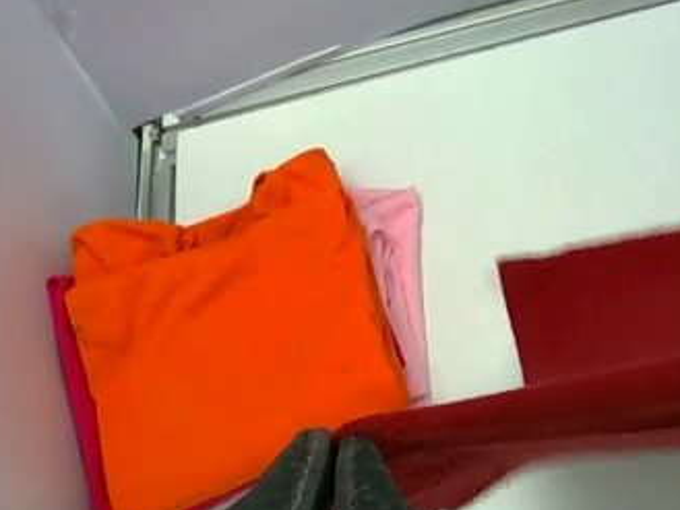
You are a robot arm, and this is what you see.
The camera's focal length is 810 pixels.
Compare the folded orange t-shirt located at x=220, y=341 with pixel x=433, y=102: which one is closer to the camera?
Answer:
The folded orange t-shirt located at x=220, y=341.
Give the 3D distance separating the pink t-shirt located at x=393, y=259 and the folded orange t-shirt located at x=220, y=341. Answer in meters.
Answer:
Approx. 0.145 m.
Give the 3D distance separating pixel x=15, y=335 and pixel x=356, y=102. Answer in meters.
Answer:
Approx. 0.348 m.
Depth to the pink t-shirt located at x=393, y=259, please. Answer in meters.
Answer:
Approx. 0.611 m.
Give me the depth of pixel x=23, y=93. Answer in meters.
Answer:
Approx. 0.628 m.
Find out if pixel x=15, y=335 is farther than 0.8 m from the camera
Answer yes or no.
Answer:
No.
Can you tell how far pixel x=91, y=166 is from the camera? Answer in meters.
Answer:
Approx. 0.711 m.
What's the length of the vector from pixel x=91, y=166 to pixel x=23, y=93? Answer in meters.
Answer:
Approx. 0.098 m.
